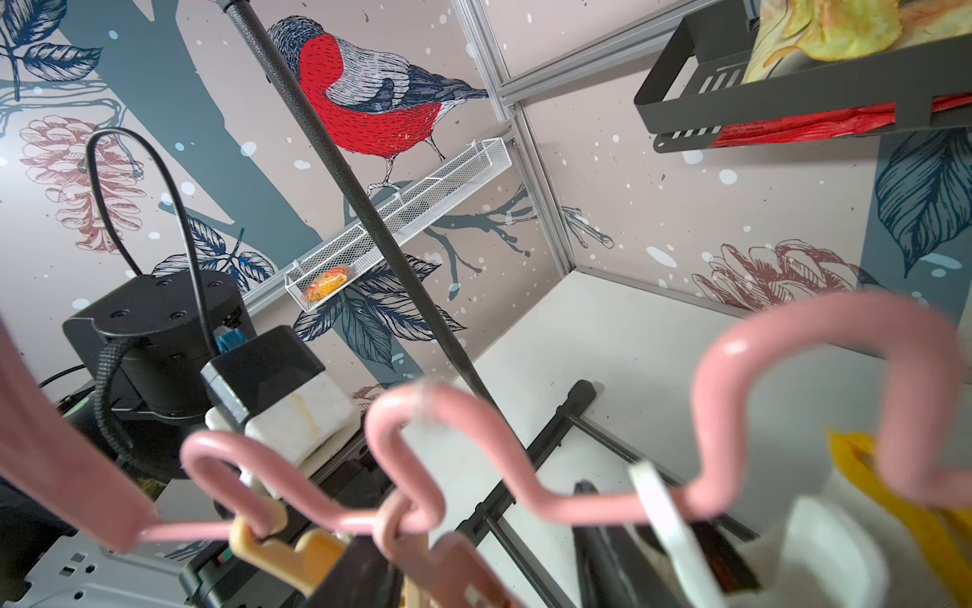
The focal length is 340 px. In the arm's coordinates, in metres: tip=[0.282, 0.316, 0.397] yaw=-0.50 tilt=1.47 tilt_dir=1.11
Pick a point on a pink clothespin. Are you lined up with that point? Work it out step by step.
Pink clothespin: at (433, 566)
Going straight down, the gripper lands at: (489, 495)
Offset right in the picture ≈ -0.013 m
Offset up in the picture ≈ -0.016 m
Picture right, in the arm's axes = (cos(yaw), sin(yaw)) = (cos(-0.50), sin(-0.50)) = (0.878, -0.479)
Picture up, in the arm's axes = (-sin(yaw), cos(yaw)) = (0.479, 0.878)
Move = offset right × picture right + offset up × picture up = -0.013 × (0.878, -0.479) + (-0.016) × (0.479, 0.878) = (-0.019, -0.008) m
New position = tip + move = (0.282, 0.316) + (-0.019, -0.008) = (0.263, 0.308) m
Length of the move = √((-0.019)² + (-0.008)²) = 0.021 m
Lined up (within 0.02 m)? 0.021 ≥ 0.02, so no
